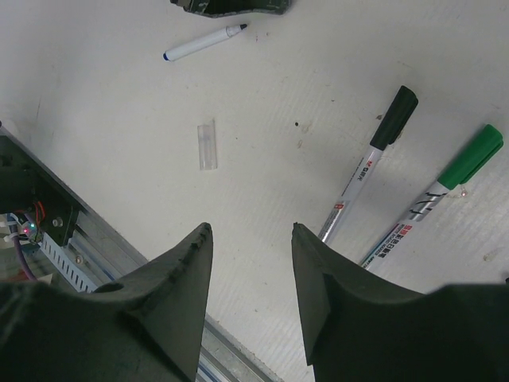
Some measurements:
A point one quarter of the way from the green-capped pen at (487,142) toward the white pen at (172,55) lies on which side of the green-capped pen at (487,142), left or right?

left

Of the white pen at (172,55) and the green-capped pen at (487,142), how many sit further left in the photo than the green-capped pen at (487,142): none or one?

one

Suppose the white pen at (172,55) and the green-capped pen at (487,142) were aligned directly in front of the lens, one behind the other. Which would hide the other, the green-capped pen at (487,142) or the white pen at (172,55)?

the green-capped pen

